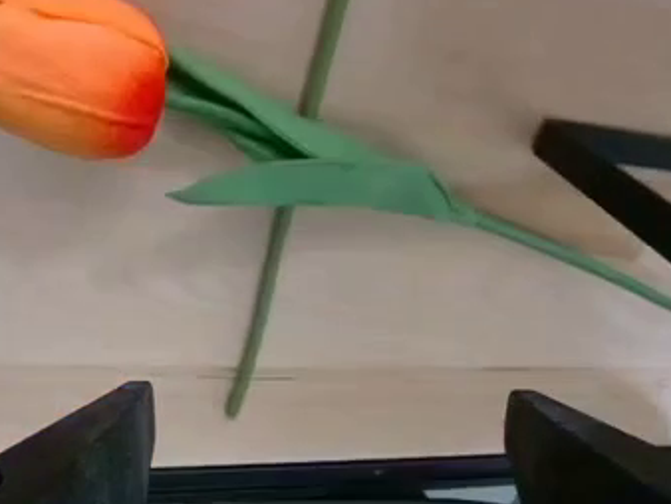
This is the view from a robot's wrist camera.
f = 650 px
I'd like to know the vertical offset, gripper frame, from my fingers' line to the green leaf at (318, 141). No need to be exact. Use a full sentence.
On the wrist cam picture, the green leaf at (318, 141) is away from where the fingers aim, vertically, by 4 cm up.
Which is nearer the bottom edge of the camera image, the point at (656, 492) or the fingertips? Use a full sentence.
The point at (656, 492) is nearer the bottom of the camera image than the fingertips.
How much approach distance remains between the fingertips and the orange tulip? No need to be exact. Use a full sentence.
To be level with the orange tulip, the gripper must still advance 3 cm.
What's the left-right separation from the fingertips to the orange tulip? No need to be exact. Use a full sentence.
The lateral offset of the orange tulip from the gripper fingertips is 5 cm left.
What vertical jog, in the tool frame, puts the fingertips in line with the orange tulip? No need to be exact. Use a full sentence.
The TCP, moving up or down in the tool frame to center on the orange tulip, needs to go 6 cm up.
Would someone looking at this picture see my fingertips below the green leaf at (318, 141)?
Yes.
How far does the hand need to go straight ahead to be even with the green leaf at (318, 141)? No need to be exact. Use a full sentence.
The gripper's remaining advance to be level with the green leaf at (318, 141) is 8 cm.
